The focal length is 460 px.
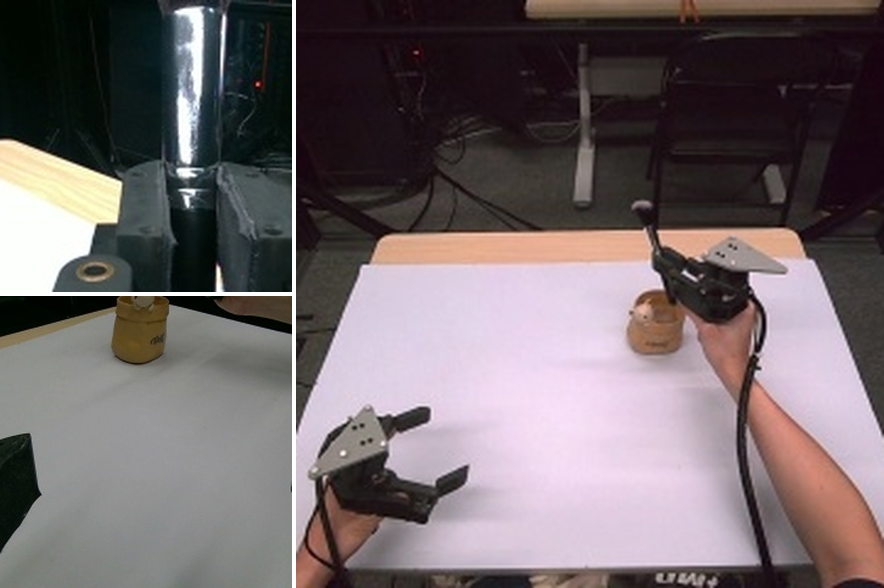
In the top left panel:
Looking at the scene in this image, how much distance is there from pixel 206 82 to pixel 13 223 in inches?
13.90

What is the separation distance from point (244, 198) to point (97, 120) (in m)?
1.54

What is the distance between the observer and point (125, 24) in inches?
57.34

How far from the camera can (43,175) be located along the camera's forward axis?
532 millimetres

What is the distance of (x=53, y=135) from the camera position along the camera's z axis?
5.315ft

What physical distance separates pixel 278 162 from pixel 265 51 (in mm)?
482

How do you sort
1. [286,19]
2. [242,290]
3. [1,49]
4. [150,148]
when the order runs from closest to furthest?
1. [242,290]
2. [286,19]
3. [1,49]
4. [150,148]

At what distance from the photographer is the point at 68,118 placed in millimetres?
1556

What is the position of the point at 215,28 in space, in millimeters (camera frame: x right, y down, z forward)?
(13, -22, 87)

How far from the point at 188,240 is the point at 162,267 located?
1.7cm

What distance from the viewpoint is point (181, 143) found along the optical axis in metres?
0.09

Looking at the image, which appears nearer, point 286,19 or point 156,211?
point 156,211

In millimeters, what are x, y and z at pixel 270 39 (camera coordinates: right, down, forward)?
(510, -438, 1894)

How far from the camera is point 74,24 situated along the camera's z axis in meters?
1.47

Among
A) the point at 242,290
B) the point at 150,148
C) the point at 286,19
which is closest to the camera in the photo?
the point at 242,290

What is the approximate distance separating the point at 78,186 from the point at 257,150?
1621 millimetres

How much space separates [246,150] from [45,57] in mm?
945

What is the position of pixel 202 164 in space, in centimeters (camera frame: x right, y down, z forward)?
(1.1, 0.4, 8.8)

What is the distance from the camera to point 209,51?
0.09 meters

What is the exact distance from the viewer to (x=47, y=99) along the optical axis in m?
1.60

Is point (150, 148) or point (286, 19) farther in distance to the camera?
point (150, 148)

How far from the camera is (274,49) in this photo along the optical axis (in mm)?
1897

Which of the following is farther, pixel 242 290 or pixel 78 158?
pixel 78 158
